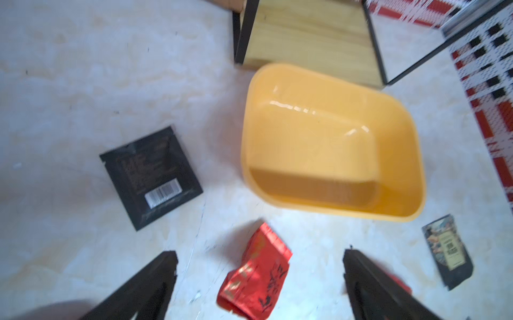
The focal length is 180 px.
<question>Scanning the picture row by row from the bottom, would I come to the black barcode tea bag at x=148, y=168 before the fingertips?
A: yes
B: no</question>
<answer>B</answer>
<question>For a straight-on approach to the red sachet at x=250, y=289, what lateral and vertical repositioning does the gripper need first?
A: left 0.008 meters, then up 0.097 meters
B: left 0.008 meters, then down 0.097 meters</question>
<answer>B</answer>
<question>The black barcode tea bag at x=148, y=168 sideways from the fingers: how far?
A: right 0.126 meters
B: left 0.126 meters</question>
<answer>B</answer>
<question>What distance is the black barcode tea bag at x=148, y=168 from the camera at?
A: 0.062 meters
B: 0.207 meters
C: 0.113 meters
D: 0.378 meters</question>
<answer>B</answer>
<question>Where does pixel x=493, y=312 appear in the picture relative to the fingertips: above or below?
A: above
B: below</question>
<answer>B</answer>
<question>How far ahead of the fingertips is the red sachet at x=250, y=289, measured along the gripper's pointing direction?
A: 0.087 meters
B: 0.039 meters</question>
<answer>B</answer>
